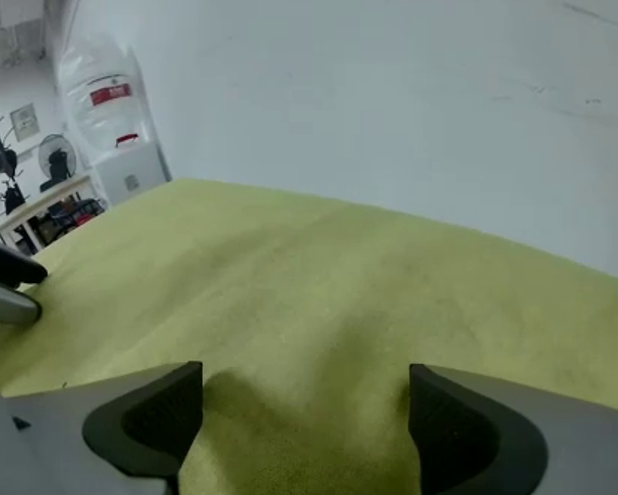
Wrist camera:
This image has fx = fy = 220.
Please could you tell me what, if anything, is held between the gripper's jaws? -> Nothing; the jaws are open
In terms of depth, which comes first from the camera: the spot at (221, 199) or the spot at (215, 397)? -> The spot at (215, 397).
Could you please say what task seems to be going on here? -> Unclear; the gripper is over a cloth
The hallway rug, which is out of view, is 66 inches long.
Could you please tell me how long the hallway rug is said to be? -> The hallway rug is said to be 66 inches long.
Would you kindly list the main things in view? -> Yellow-green cloth, gripper jaws, large clear bottle, fan, white wall, framed picture
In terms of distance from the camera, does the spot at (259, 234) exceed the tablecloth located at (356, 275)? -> Yes.
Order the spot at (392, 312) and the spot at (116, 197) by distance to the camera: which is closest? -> The spot at (392, 312).
